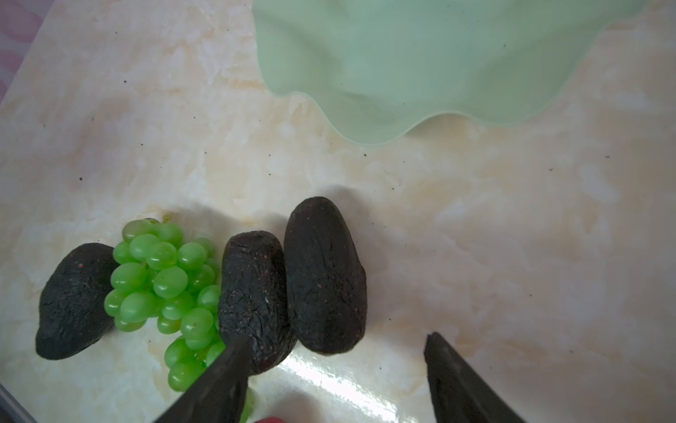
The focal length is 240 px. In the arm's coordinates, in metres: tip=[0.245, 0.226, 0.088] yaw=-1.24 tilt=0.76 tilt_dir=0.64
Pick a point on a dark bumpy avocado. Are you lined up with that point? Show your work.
Dark bumpy avocado: at (325, 270)
Going straight down, the gripper lands at: (352, 327)
Error right in the picture ≈ -0.014 m
Error up in the picture ≈ 0.028 m
Picture right, in the arm's axes = (cos(yaw), sin(yaw)) = (cos(-1.24), sin(-1.24)) = (0.325, -0.946)
Picture up, in the arm's axes = (-sin(yaw), cos(yaw)) = (0.946, 0.325)
Move = error right × picture right + error up × picture up = -0.014 × (0.325, -0.946) + 0.028 × (0.946, 0.325) = (0.022, 0.022) m
Goal = tip + move = (0.245, 0.226) + (0.022, 0.022) = (0.267, 0.248) m
Distance to move = √(0.022² + 0.022²) = 0.031 m
Lined up (within 0.02 m)? 0.031 ≥ 0.02, so no
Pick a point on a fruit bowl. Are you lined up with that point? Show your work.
Fruit bowl: at (390, 63)
Going straight down, the gripper lands at: (352, 327)
Error right in the picture ≈ 0.031 m
Error up in the picture ≈ 0.187 m
Picture right, in the arm's axes = (cos(yaw), sin(yaw)) = (cos(-1.24), sin(-1.24)) = (0.325, -0.946)
Picture up, in the arm's axes = (-sin(yaw), cos(yaw)) = (0.946, 0.325)
Move = error right × picture right + error up × picture up = 0.031 × (0.325, -0.946) + 0.187 × (0.946, 0.325) = (0.187, 0.031) m
Goal = tip + move = (0.245, 0.226) + (0.187, 0.031) = (0.432, 0.257) m
Distance to move = √(0.187² + 0.031²) = 0.190 m
Lined up (within 0.02 m)? 0.190 ≥ 0.02, so no
